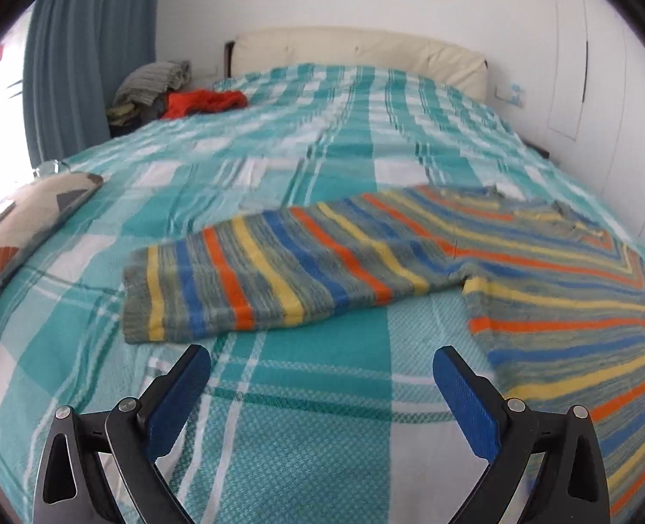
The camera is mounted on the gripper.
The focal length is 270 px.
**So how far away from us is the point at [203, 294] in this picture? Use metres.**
0.155 metres

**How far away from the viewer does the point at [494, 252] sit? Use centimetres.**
20.4 centimetres

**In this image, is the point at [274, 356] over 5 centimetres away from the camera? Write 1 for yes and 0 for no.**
1

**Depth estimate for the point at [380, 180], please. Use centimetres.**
30.8 centimetres

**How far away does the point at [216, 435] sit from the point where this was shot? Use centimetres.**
9.5 centimetres

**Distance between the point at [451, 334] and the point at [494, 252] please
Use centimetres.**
10.8 centimetres

